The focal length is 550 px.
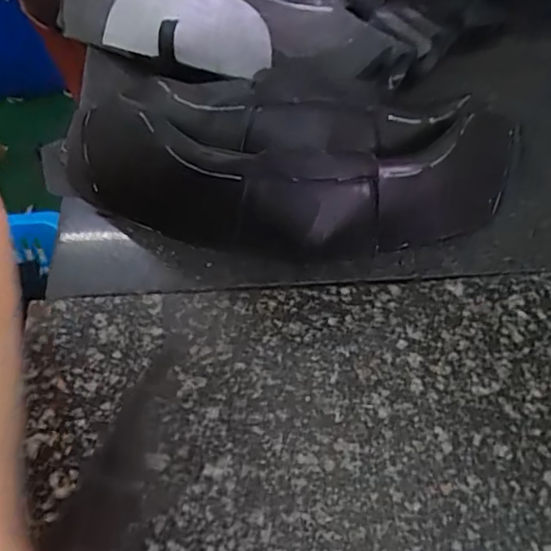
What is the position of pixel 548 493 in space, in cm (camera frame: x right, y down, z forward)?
(12.6, 10.1, 25.2)

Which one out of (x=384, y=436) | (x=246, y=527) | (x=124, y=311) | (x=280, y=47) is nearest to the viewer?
(x=246, y=527)

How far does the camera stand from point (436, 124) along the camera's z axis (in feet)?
1.018

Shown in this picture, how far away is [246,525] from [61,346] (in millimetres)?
132

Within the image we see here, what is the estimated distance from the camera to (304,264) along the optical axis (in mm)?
326

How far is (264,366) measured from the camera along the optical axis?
0.286m

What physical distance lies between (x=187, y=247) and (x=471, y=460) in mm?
196

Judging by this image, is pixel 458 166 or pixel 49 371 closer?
pixel 49 371

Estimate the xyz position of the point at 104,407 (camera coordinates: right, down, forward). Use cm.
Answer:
(-8.4, 6.5, 26.8)

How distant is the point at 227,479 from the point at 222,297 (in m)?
0.102

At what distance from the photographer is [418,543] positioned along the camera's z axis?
0.778ft

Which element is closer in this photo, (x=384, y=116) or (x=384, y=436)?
(x=384, y=436)

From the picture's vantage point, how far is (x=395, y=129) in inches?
12.14

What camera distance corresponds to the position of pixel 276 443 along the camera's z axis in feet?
0.858

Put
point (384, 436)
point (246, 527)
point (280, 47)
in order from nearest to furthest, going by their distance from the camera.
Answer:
1. point (246, 527)
2. point (384, 436)
3. point (280, 47)

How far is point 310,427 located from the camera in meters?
0.267

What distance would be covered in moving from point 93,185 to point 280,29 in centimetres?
19.0

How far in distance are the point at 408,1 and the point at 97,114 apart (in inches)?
10.64

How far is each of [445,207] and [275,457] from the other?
17.7 centimetres

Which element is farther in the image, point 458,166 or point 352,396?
point 458,166

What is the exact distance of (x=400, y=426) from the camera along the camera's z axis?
26.8 cm

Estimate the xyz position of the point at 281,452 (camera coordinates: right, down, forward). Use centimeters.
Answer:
(0.3, 8.4, 25.9)

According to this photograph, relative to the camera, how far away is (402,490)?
250 mm
